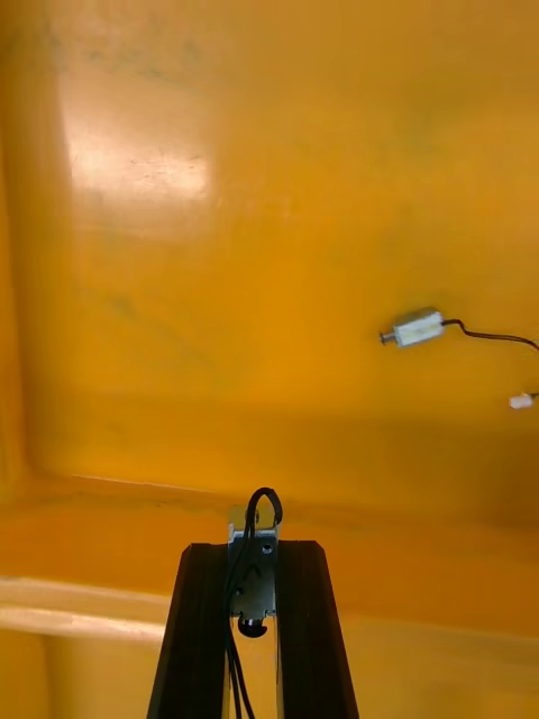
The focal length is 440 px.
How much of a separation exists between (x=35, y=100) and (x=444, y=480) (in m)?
0.27

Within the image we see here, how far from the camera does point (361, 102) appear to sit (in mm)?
181

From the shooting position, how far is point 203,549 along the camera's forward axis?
99 millimetres

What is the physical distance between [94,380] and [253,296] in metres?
0.09

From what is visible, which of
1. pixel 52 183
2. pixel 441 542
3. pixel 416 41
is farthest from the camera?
pixel 441 542

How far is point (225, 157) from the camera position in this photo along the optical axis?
191 millimetres

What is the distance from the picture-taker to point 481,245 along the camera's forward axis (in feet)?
0.64

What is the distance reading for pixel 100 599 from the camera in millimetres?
183

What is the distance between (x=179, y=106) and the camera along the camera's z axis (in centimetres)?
18.6

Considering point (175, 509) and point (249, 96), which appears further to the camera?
point (175, 509)

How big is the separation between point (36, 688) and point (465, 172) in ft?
1.27

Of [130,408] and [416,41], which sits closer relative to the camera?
[416,41]

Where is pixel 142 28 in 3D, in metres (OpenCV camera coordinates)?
(-0.048, -0.131, 0.178)

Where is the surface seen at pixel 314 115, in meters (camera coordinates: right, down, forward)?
(0.023, -0.098, 0.183)

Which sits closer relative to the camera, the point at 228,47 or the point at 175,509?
the point at 228,47

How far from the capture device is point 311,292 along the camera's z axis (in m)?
0.20

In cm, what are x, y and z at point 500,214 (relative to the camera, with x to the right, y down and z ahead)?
(10.5, -5.8, 19.0)

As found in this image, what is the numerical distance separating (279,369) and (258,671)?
0.654ft

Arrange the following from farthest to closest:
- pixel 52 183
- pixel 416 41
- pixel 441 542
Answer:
pixel 441 542 > pixel 52 183 > pixel 416 41

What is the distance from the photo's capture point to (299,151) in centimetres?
18.8

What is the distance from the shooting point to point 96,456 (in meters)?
0.24

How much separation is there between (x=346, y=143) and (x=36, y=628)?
9.76 inches

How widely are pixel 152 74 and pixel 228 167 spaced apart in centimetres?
4.9
